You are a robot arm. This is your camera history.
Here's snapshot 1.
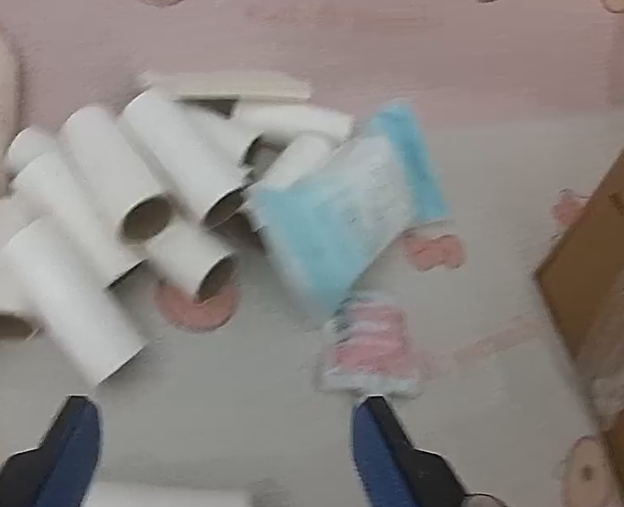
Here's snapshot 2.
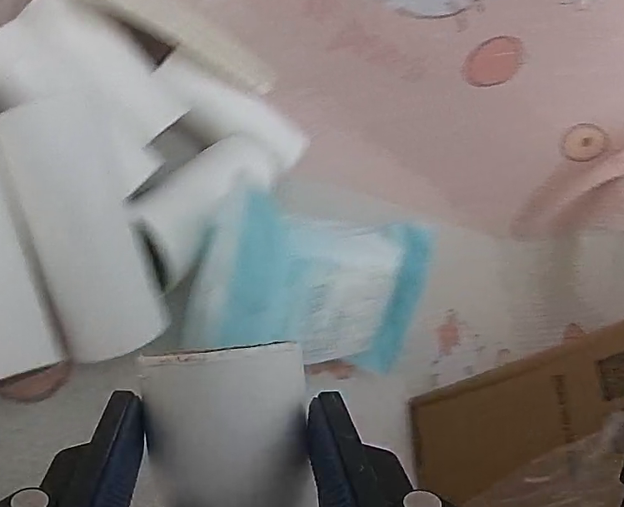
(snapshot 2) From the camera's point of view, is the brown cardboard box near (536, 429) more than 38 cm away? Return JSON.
{"value": false}
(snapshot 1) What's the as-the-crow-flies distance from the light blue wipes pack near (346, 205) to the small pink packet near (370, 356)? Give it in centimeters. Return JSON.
{"value_cm": 9.9}
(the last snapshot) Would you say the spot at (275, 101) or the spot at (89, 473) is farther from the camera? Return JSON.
{"value": "spot at (275, 101)"}
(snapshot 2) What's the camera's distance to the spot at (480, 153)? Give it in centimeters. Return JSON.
{"value_cm": 53.7}
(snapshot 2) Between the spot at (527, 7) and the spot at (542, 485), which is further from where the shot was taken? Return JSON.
{"value": "spot at (527, 7)"}
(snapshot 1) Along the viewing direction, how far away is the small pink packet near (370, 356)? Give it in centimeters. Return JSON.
{"value_cm": 32.7}
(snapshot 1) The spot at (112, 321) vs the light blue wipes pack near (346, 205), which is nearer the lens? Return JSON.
{"value": "spot at (112, 321)"}
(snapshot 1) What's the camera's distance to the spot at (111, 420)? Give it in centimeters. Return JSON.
{"value_cm": 27.8}
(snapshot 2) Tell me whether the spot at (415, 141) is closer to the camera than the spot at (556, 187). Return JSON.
{"value": true}
